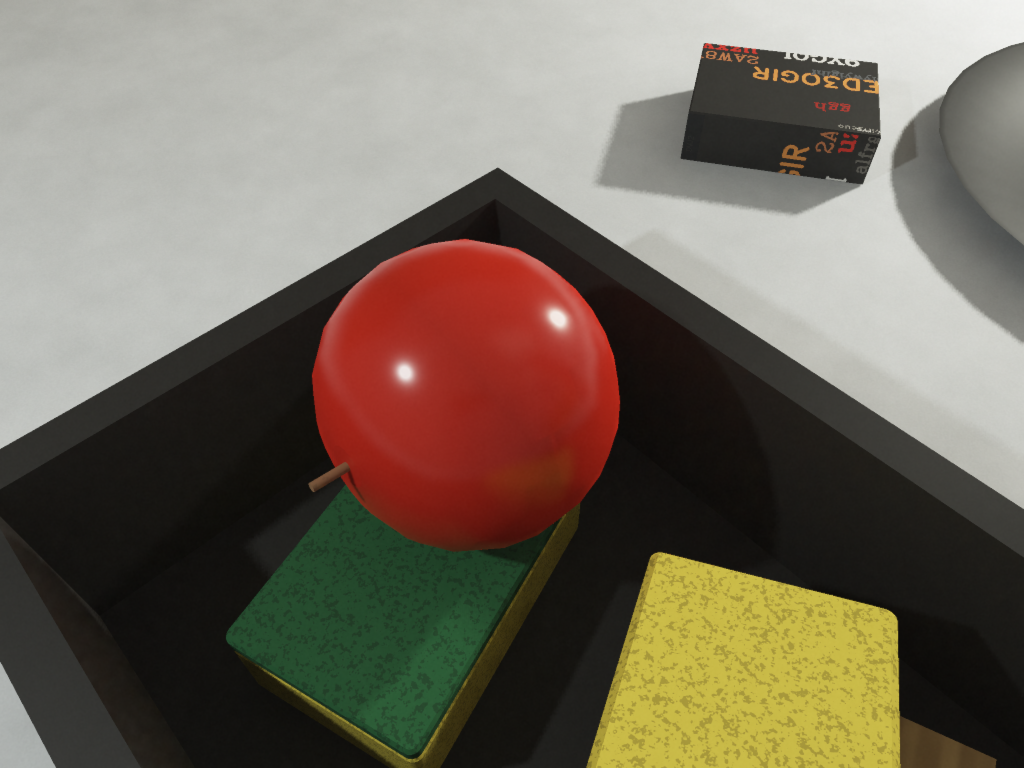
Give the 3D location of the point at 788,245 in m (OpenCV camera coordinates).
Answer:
(0.128, -0.064, 0.372)

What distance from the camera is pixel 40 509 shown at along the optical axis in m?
0.218

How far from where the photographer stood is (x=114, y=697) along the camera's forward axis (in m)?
0.188

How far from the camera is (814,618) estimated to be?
0.187 meters

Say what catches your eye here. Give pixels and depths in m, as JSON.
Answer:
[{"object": "sponge", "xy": [391, 629], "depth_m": 0.219}]

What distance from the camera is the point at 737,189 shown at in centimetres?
39.9

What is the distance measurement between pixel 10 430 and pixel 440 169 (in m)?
0.226

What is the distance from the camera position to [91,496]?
8.98 inches

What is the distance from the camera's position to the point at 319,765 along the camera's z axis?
230mm

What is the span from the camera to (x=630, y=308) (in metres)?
0.253

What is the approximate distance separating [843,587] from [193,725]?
0.658 feet

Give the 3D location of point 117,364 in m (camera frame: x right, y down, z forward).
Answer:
(-0.162, -0.008, 0.331)

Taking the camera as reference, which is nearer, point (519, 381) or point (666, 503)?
point (519, 381)

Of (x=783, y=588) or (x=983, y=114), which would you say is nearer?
(x=783, y=588)

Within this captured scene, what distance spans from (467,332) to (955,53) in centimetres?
44.5

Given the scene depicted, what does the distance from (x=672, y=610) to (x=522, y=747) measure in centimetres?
7.6

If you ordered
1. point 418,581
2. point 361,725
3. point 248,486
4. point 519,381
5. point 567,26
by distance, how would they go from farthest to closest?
point 567,26
point 248,486
point 418,581
point 361,725
point 519,381

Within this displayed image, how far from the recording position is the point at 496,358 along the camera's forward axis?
0.177 m
